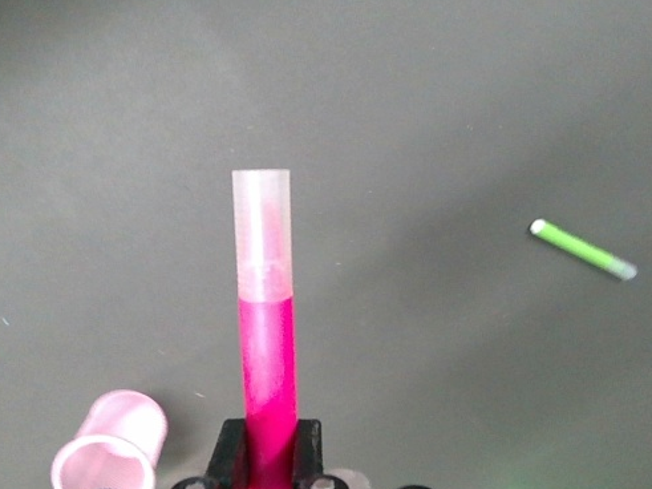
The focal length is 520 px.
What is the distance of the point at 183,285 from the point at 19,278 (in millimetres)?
164

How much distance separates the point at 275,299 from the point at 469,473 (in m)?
0.575

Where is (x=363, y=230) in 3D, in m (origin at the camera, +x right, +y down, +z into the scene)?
(0.038, -0.014, 0.537)

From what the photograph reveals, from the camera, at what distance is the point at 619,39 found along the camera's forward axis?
1.734ft

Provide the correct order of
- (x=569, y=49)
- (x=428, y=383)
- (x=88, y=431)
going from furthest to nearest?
1. (x=428, y=383)
2. (x=569, y=49)
3. (x=88, y=431)

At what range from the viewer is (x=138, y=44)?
1.557ft

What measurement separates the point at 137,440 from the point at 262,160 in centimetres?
29.9

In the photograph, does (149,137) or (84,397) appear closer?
(149,137)

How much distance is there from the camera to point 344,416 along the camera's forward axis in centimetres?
57.7

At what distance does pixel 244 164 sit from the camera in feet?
1.668

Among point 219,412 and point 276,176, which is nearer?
point 276,176

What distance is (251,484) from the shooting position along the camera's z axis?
14.6 cm

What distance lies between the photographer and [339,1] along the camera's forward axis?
0.490 metres

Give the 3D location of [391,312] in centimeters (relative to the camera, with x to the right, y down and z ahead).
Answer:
(7.0, 7.5, 55.9)

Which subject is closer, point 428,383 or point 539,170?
point 539,170

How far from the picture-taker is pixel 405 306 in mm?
559

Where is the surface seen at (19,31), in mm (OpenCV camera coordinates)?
(-275, -191, 460)

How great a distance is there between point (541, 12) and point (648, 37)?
115 millimetres

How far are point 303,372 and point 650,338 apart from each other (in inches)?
15.94

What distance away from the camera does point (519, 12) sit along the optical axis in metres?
0.512

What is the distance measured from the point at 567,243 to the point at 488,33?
0.228 meters

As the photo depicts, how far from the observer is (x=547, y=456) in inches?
24.46

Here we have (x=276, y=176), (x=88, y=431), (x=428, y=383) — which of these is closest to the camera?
(x=276, y=176)
